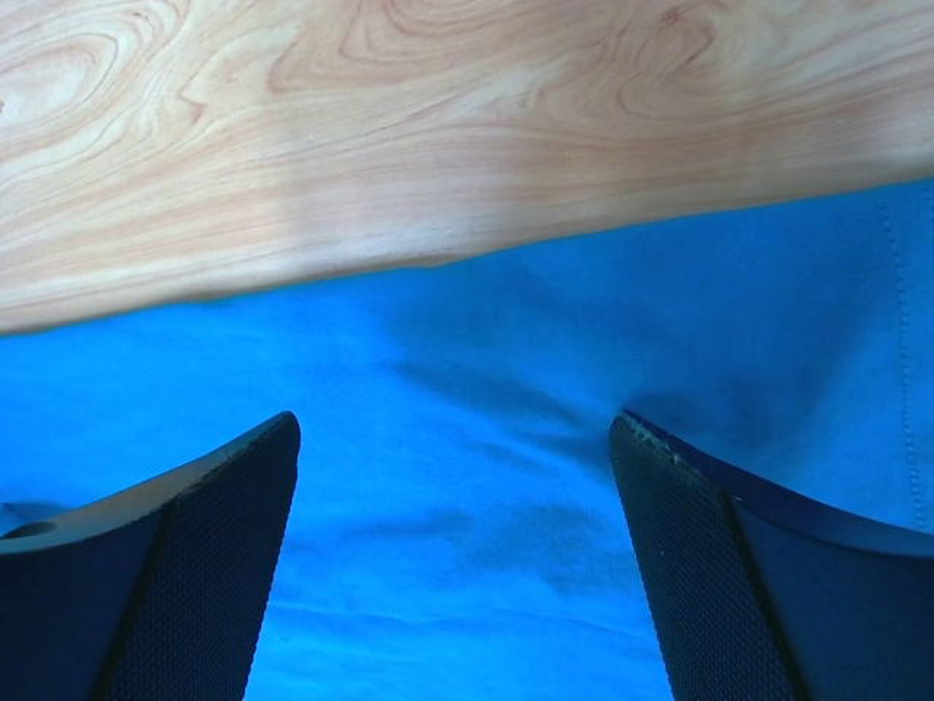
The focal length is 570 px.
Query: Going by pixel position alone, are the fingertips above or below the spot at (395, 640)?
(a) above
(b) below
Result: a
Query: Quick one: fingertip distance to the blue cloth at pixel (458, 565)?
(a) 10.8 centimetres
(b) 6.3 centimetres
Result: b
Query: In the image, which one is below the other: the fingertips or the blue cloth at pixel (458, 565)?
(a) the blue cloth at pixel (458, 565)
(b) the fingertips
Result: a
